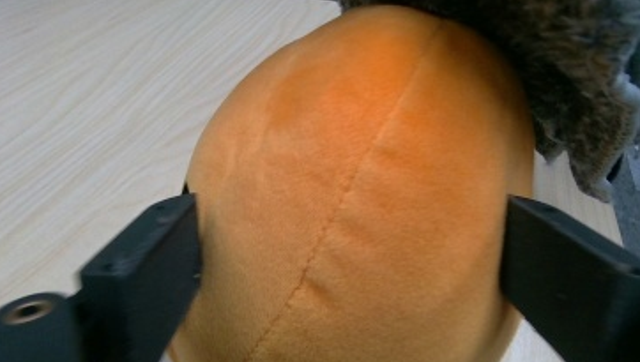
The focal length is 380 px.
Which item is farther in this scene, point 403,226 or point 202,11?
point 202,11

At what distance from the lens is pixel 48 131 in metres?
0.242

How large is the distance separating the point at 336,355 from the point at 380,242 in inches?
0.89

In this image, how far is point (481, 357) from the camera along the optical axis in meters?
0.083

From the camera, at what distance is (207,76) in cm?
29.6

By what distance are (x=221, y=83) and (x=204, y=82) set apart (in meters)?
0.014

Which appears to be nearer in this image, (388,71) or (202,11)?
(388,71)

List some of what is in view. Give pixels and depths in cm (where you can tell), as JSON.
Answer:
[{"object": "plush ball", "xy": [354, 182], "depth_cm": 7.2}, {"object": "sock", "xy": [548, 59]}]

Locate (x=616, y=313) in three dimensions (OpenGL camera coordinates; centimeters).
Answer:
(4.8, -2.2, -6.2)

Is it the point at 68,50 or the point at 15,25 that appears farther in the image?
the point at 15,25

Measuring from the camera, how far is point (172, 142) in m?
0.237

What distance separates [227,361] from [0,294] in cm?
14.6

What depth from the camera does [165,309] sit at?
6.9 centimetres

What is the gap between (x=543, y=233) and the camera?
7.5cm

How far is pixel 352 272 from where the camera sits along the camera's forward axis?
0.232 ft

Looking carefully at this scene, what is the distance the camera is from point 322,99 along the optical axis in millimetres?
78

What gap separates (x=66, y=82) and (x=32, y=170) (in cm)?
10.3

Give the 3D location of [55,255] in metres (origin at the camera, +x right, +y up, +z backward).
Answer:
(-0.124, -0.035, -0.175)
